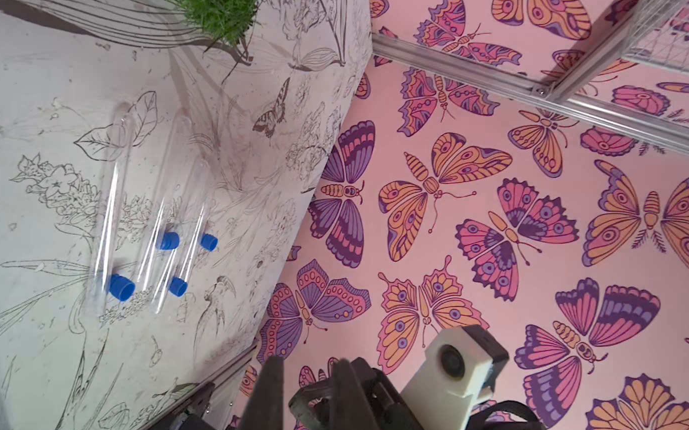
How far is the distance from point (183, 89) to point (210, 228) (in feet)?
0.58

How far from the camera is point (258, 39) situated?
0.33 meters

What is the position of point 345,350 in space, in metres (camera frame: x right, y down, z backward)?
(-0.004, 0.282, -0.784)

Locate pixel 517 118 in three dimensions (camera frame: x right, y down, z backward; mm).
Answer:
(373, -202, -770)

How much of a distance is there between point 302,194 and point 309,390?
475 mm

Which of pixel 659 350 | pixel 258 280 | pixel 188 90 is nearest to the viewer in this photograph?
pixel 188 90

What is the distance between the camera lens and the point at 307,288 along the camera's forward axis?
0.80 meters

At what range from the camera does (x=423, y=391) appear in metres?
0.27

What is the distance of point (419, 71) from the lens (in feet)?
2.64

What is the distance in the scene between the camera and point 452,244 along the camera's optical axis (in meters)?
0.77

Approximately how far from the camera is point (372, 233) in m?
0.79

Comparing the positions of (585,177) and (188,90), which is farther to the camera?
(585,177)

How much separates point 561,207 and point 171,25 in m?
0.78

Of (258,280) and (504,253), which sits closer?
(258,280)

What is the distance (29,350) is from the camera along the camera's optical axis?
0.21 meters

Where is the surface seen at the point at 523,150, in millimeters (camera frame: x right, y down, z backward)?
(380, -135, -765)

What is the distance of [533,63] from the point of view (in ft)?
2.27

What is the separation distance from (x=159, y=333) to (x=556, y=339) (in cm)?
72.9

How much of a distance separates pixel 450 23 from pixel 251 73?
1.621ft

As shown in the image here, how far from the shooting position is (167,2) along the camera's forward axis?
210mm

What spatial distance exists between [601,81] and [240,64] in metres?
0.69

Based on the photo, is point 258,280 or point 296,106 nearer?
point 296,106

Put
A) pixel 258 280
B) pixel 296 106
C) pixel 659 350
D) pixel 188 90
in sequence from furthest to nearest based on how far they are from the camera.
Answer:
pixel 659 350, pixel 258 280, pixel 296 106, pixel 188 90
